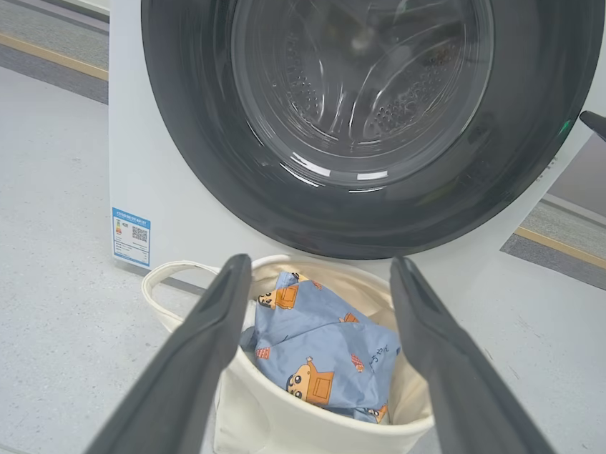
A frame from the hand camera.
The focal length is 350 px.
Give an estimate of the distance between pixel (x=82, y=244) and pixel (x=38, y=113).
Options: 922mm | 633mm
Answer: 633mm
Give an estimate of the distance between pixel (x=304, y=156) and pixel (x=315, y=342).
Options: 77mm | 252mm | 140mm | 43mm
Answer: 252mm
Give an estimate of the distance between pixel (x=82, y=390) and pixel (x=255, y=395).
Options: 83mm | 316mm | 162mm
Answer: 316mm
Is it pixel (x=82, y=390) or pixel (x=255, y=395) that's farther from the camera?
Options: pixel (x=255, y=395) | pixel (x=82, y=390)
Answer: pixel (x=82, y=390)
